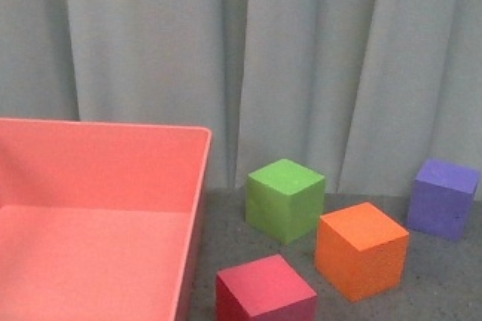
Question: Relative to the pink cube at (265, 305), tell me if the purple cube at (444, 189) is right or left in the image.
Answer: Right

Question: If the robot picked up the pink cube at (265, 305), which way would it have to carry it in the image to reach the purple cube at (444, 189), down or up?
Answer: Up

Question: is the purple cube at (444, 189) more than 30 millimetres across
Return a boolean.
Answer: True

